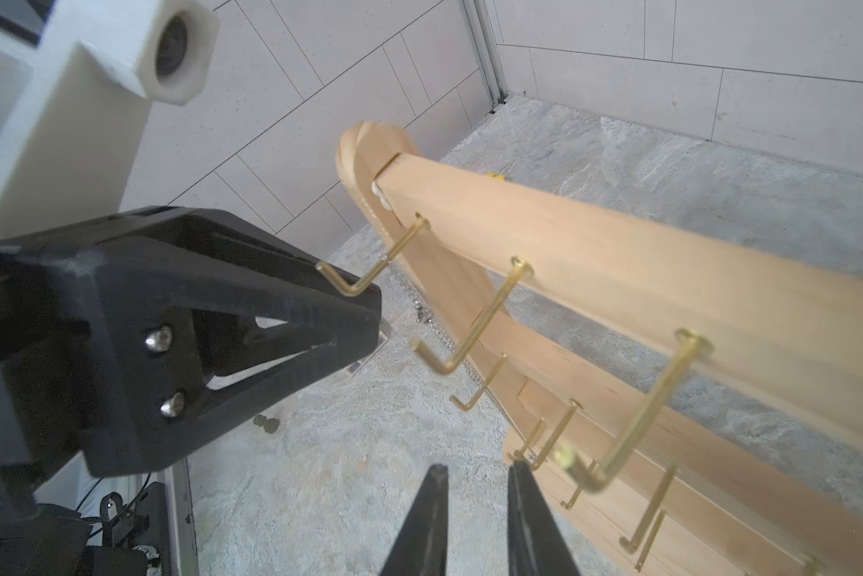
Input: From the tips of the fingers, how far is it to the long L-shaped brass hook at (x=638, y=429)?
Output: 0.046 m.
